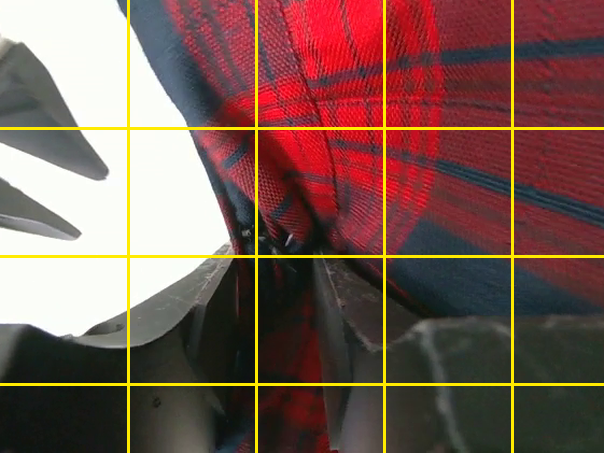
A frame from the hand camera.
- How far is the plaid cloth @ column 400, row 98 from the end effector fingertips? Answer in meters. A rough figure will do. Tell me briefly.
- approx 0.07 m
